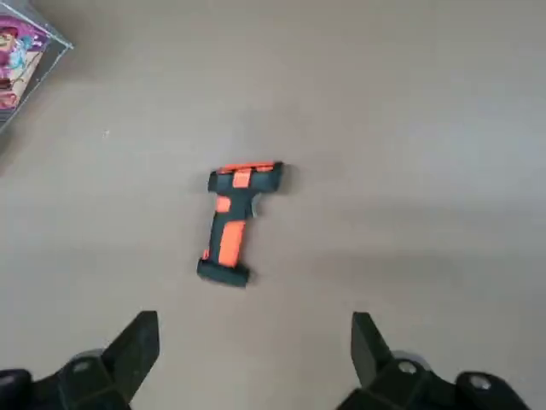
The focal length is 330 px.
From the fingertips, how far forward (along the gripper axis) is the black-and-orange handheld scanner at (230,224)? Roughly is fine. About 343 mm.
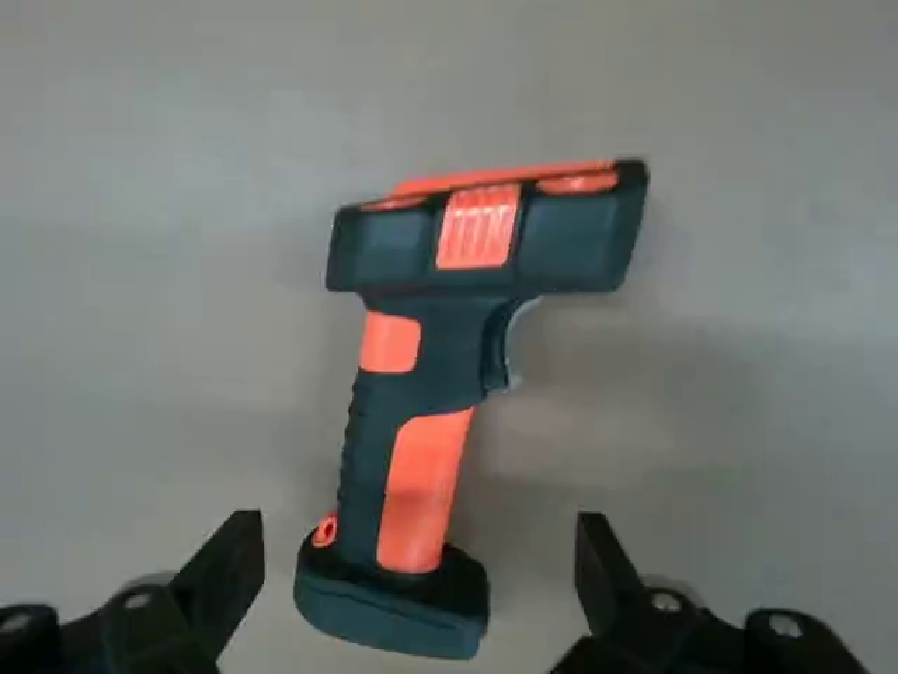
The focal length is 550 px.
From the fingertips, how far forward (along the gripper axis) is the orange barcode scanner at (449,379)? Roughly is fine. About 24 mm.
